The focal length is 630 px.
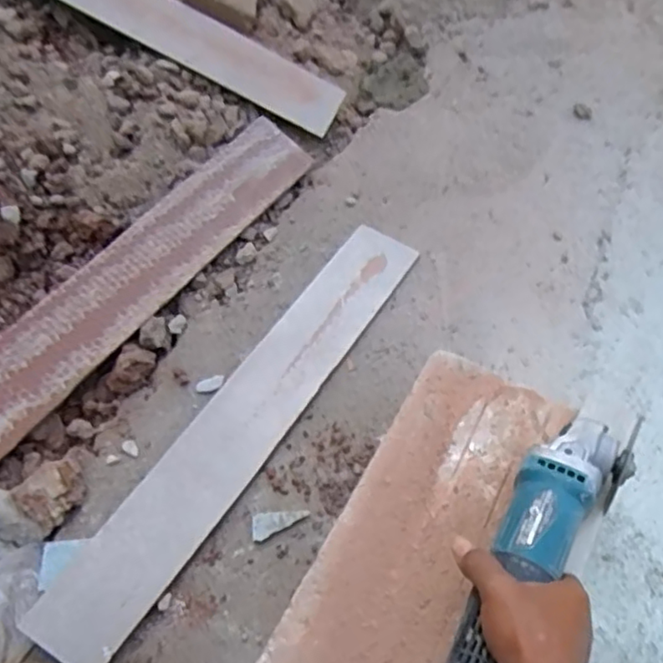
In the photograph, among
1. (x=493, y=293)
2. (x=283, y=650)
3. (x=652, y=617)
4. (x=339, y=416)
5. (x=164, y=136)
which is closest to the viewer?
(x=283, y=650)

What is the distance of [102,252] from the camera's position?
0.809 m

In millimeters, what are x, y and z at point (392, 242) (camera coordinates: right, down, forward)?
(86, -117, 854)

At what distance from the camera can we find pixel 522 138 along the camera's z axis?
3.115 feet

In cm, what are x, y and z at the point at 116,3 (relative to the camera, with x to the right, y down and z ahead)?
(-30.2, -46.8, 99.5)

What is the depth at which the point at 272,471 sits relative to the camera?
2.273 feet

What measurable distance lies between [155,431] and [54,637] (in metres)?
0.227

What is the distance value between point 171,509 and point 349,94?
0.715 m

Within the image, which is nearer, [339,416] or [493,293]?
[339,416]

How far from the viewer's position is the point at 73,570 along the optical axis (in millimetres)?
640

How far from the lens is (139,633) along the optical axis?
0.614m

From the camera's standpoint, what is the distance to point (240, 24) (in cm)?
102.8

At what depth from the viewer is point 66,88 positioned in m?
0.930

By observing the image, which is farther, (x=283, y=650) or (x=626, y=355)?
(x=626, y=355)

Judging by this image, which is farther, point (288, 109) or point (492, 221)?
point (288, 109)

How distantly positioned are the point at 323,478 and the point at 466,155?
52.9 centimetres

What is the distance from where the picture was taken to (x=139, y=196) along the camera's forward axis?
2.864 feet

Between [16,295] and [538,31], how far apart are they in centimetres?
91.4

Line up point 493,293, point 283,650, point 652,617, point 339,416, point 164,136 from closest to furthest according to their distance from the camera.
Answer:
1. point 283,650
2. point 652,617
3. point 339,416
4. point 493,293
5. point 164,136

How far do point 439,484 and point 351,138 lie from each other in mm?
624

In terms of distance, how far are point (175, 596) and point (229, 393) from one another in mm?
225

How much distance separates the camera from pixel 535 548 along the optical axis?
0.444 meters

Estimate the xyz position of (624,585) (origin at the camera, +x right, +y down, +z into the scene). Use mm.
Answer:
(295, 256, 588)
